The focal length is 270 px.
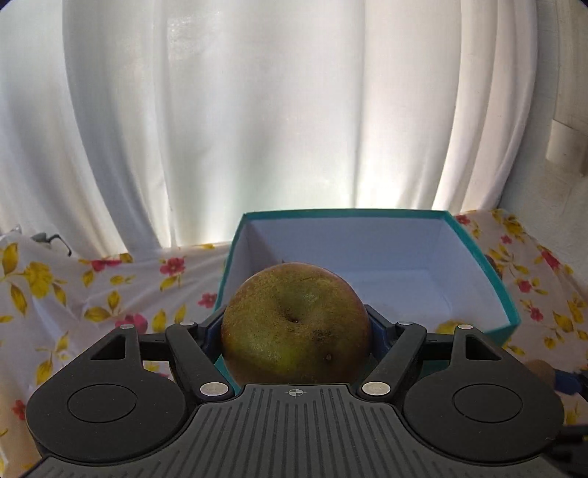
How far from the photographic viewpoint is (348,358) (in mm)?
98

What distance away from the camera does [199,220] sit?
43.6cm

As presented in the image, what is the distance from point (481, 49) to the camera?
0.966 ft

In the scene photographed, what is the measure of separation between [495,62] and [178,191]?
24.16 inches

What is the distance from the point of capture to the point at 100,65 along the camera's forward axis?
236mm

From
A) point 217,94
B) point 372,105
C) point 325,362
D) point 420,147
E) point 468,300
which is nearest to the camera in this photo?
point 325,362

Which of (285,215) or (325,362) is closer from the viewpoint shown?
(325,362)

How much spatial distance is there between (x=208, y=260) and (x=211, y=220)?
67 millimetres

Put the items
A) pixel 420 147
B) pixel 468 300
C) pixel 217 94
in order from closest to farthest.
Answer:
pixel 468 300, pixel 217 94, pixel 420 147

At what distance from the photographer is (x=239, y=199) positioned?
0.43 metres

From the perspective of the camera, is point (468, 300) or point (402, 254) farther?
point (402, 254)

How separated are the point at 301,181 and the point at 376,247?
0.521ft

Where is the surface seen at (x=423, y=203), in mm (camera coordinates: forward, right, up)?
(504, 259, 78)

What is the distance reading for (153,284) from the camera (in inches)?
15.35

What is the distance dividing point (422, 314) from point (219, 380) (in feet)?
1.11

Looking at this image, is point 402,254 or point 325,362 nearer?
point 325,362

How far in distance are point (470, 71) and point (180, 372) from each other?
0.53 meters

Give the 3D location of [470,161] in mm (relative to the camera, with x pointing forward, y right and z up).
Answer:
(452, 353, 163)

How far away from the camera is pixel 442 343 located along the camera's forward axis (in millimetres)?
82

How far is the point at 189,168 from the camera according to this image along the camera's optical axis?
1.227 ft

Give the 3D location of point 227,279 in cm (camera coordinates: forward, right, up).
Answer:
(27.0, -6.7, -3.7)

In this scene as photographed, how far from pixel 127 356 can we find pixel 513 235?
673 millimetres

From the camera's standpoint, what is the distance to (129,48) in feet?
0.79
